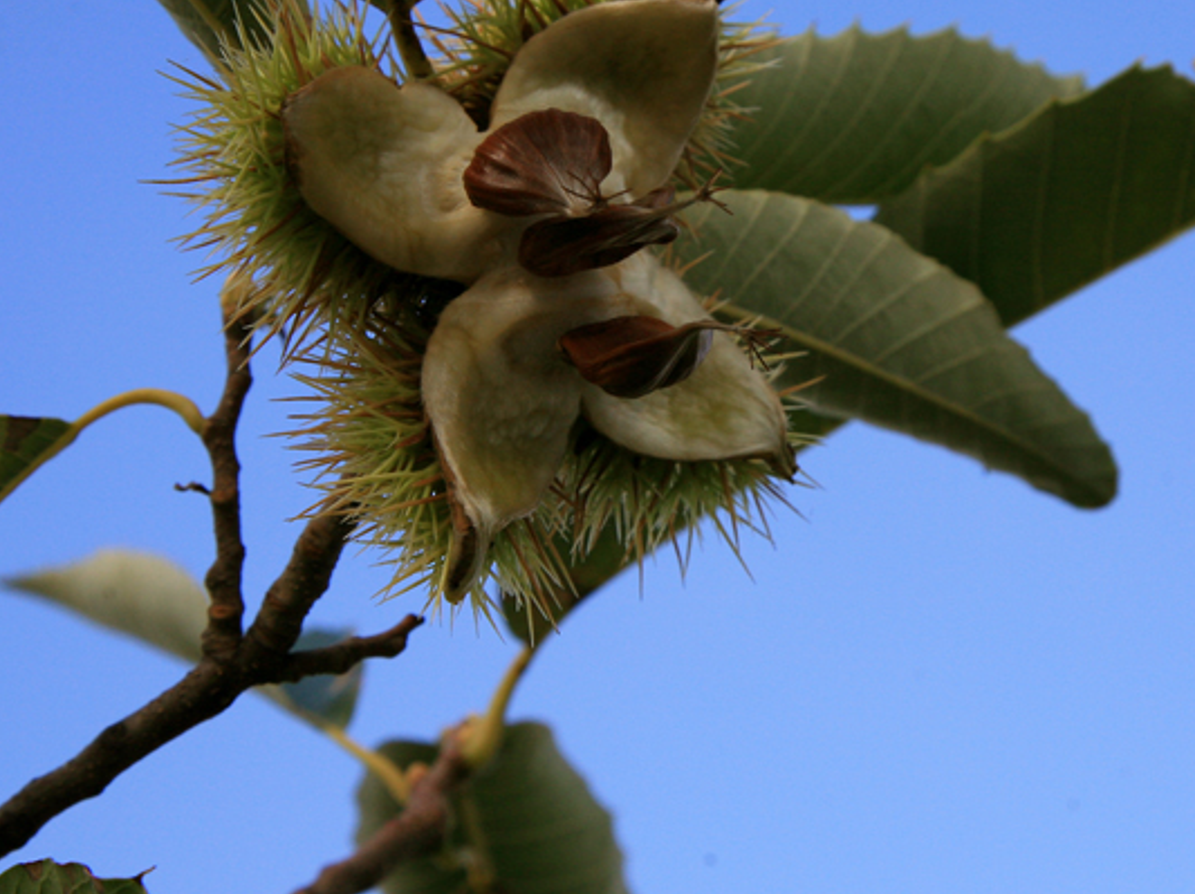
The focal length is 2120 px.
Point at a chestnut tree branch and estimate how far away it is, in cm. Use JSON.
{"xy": [225, 485], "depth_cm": 28.1}
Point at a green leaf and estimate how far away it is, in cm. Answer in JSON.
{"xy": [1180, 142], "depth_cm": 30.8}
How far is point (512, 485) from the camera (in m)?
0.227
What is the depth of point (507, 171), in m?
0.224
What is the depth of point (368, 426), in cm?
23.2
